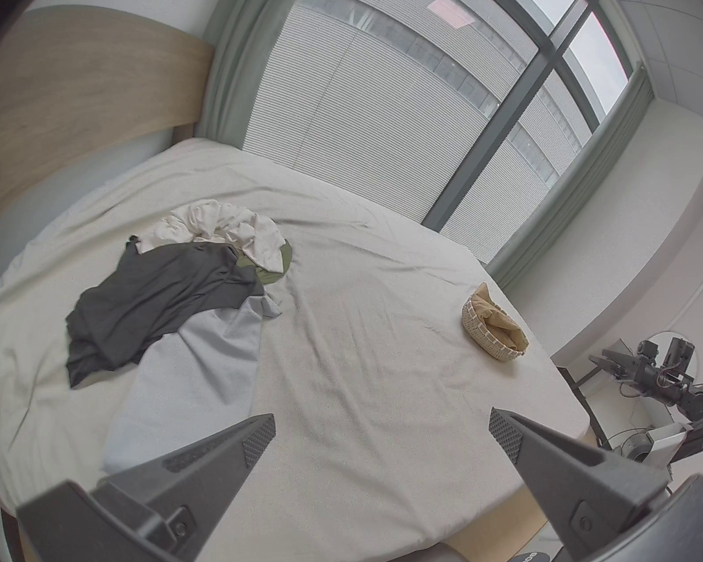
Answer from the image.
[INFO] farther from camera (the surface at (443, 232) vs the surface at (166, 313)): surface at (443, 232)
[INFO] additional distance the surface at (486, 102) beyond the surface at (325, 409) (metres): 0.821
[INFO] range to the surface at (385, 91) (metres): 1.101
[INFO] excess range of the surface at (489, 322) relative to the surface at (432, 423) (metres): 0.235
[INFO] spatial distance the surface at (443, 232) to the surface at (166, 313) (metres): 1.698
